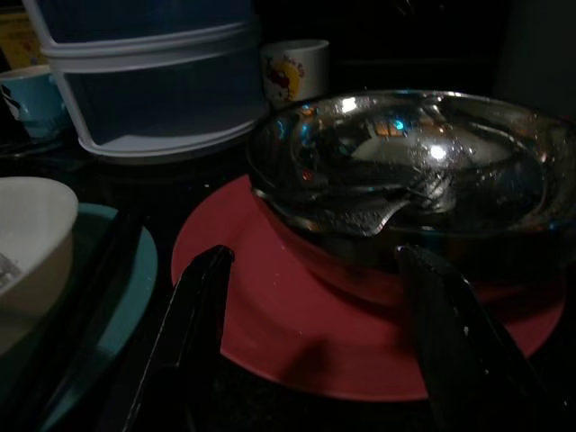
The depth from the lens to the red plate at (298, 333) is 17.2 centimeters.
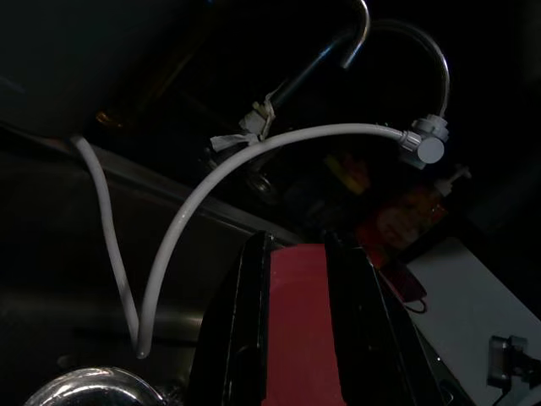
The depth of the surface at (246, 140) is 42.4 centimeters.
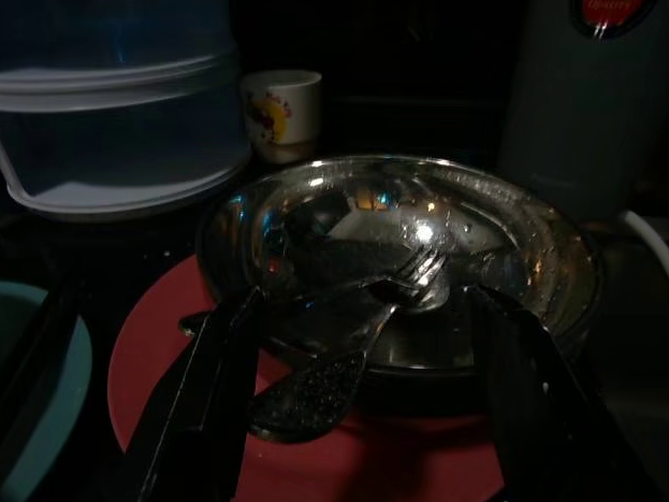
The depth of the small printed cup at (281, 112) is 42.7 centimeters.
